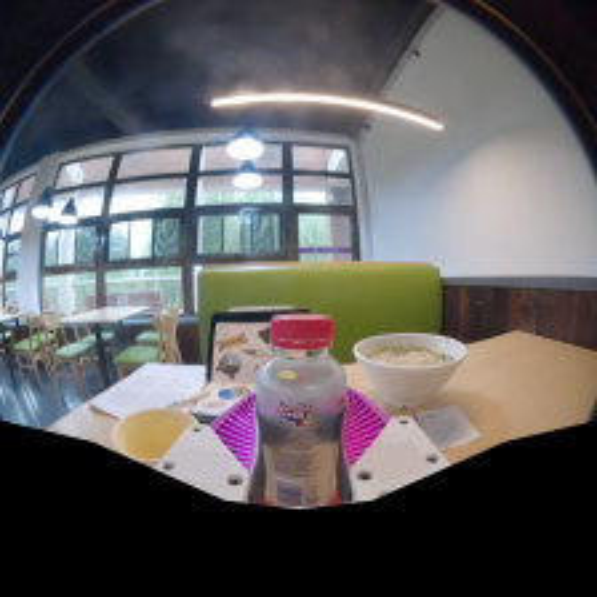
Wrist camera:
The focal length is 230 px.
For this image, determine the depth of point (249, 369).
(A) 49.2 centimetres
(B) 25.6 centimetres
Answer: A
What depth would a depth sensor at the camera report for the cup at pixel (153, 433)?
(A) 60.1 centimetres
(B) 32.4 centimetres
(C) 17.5 centimetres
Answer: C
I'd like to know the distance between point (291, 278) and the cup at pixel (153, 433).
(A) 54.3 centimetres
(B) 94.3 centimetres
(C) 163.5 centimetres
Answer: B
Please estimate how far point (438, 299) lies from point (438, 131).
(A) 60.4 centimetres
(B) 130.0 centimetres
(C) 279.8 centimetres
Answer: B
How much distance separates the camera from point (134, 193)?
(A) 152.2 centimetres
(B) 233.9 centimetres
Answer: B
If you measured from the camera, would point (291, 278) or point (451, 217) be closer?
(A) point (451, 217)
(B) point (291, 278)
Answer: B
If I'm looking through this camera, how far away is point (366, 379)?
(A) 99.1 centimetres
(B) 48.2 centimetres
(C) 69.1 centimetres
(D) 142.2 centimetres
Answer: B
What's the distance to point (438, 299) from the camera position?
(A) 194.7 centimetres
(B) 323.3 centimetres
(C) 117.2 centimetres
(D) 70.6 centimetres
Answer: C
